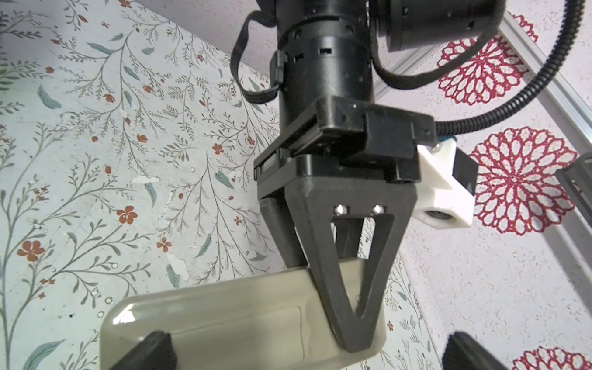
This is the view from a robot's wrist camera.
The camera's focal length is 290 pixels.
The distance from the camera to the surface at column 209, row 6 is 584 millimeters.
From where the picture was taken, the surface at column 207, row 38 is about 631 millimeters away.
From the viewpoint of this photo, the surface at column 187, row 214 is 358 millimeters away.
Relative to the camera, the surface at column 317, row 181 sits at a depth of 136 millimeters.
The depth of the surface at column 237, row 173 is 447 millimeters.
